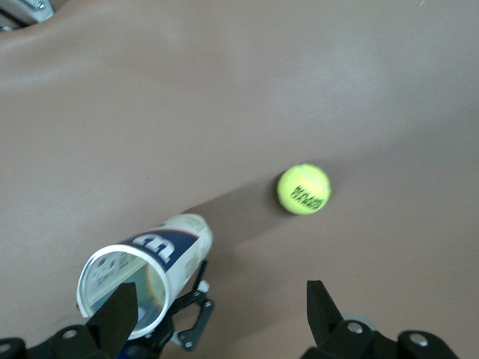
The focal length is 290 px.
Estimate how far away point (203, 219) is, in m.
0.430
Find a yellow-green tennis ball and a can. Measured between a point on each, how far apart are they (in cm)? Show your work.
Yellow-green tennis ball: at (303, 186), depth ≈ 37.0 cm
Can: at (160, 258), depth ≈ 24.3 cm
Offset in the image plane ≈ 15.8 cm
Depth offset = 37.0 − 24.3 = 12.7 cm
Straight-line distance = √(offset in the image plane² + depth offset²) = √(15.8² + 12.7²) = 20.3 cm
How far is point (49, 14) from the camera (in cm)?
39.9
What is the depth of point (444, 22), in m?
0.410
